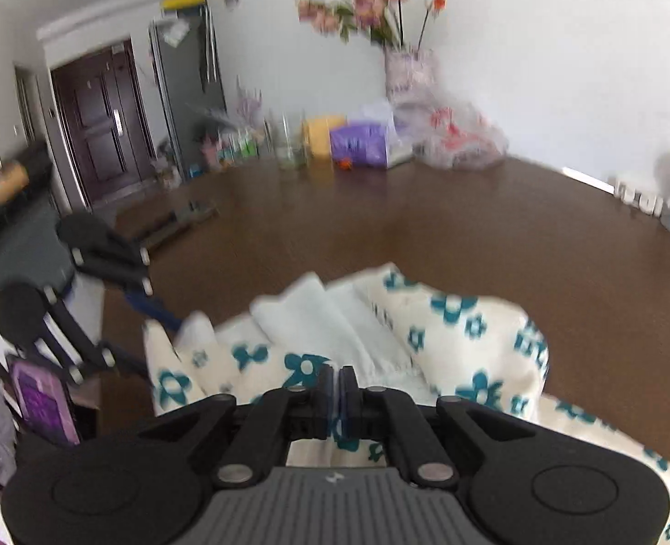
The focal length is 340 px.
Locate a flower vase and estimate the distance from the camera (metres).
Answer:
[410, 81], 0.722 metres

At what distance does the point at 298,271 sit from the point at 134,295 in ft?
0.56

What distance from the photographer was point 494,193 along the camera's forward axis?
481 millimetres

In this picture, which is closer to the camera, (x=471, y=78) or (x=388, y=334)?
(x=388, y=334)

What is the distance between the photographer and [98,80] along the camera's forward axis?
2.86m

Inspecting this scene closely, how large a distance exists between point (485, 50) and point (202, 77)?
266.2 cm

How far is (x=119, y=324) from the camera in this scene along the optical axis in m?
0.32

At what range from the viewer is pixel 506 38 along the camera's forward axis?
53.8cm

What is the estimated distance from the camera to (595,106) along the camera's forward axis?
17.56 inches

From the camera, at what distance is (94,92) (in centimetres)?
289.9

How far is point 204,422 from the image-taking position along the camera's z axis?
7.3 centimetres

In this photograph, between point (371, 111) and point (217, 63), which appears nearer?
point (371, 111)

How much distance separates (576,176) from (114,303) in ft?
2.63

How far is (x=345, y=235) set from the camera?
41.0 centimetres

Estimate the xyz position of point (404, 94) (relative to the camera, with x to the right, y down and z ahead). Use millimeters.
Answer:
(157, -411, 706)

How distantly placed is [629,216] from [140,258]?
0.65 m

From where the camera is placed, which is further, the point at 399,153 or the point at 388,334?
the point at 399,153

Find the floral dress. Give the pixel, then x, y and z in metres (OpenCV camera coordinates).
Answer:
(466,319), at (0.078, 0.027, 0.192)

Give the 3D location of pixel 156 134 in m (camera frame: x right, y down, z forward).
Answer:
(-2.024, -1.592, 3.321)

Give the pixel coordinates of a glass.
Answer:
[291,145]
